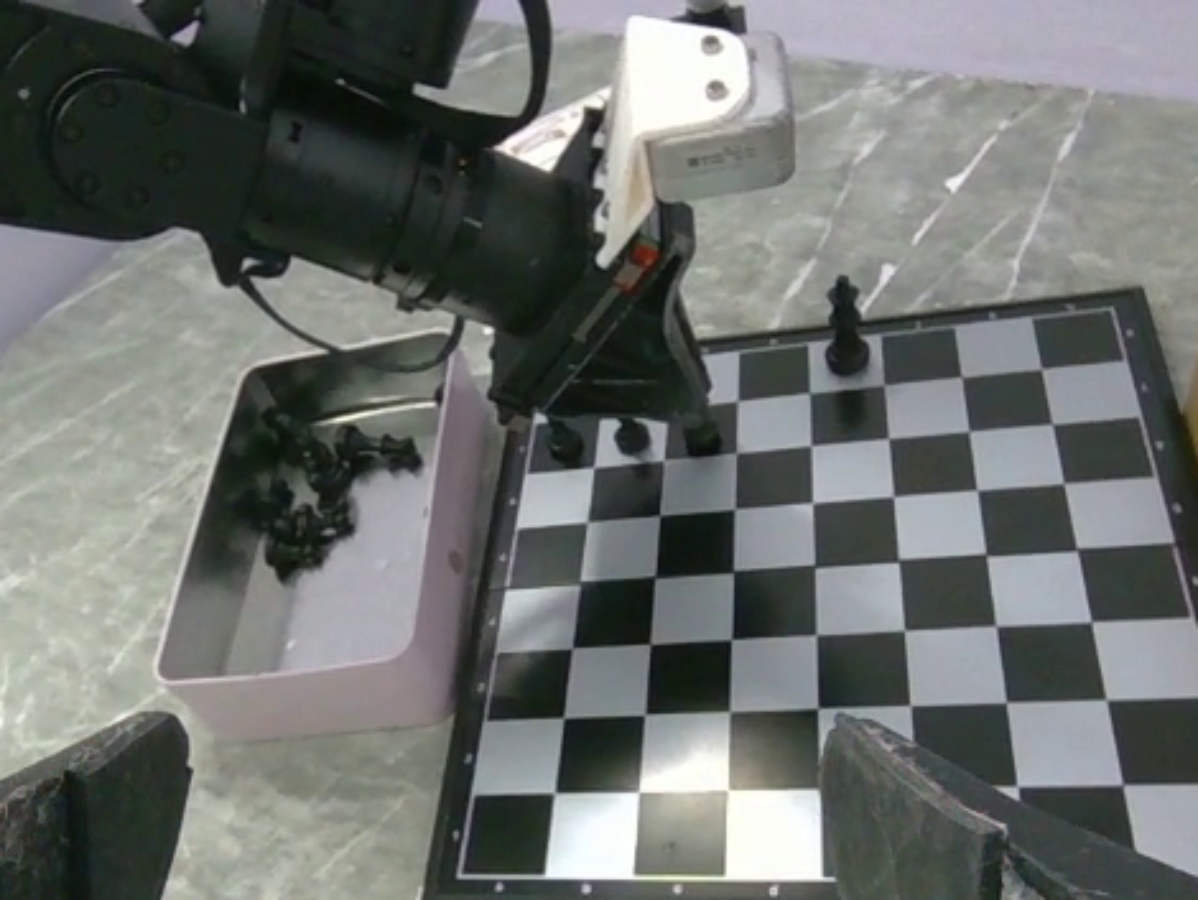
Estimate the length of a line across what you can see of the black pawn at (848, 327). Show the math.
Physical span ≈ 4.1 cm
Edge pixels: (848, 281), (848, 373)
Span in pixels = 373 - 281 = 92 px
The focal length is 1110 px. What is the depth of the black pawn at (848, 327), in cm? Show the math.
Depth = focal length × physical span / span in pixels = 1110 × 4.1 / 92 = 49.5 cm
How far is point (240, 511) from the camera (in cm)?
53.1
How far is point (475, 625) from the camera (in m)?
0.462
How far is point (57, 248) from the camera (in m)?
0.748
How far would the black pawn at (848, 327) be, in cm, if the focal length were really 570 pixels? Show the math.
Depth = focal length × physical span / span in pixels = 570 × 4.1 / 92 = 25.4 cm
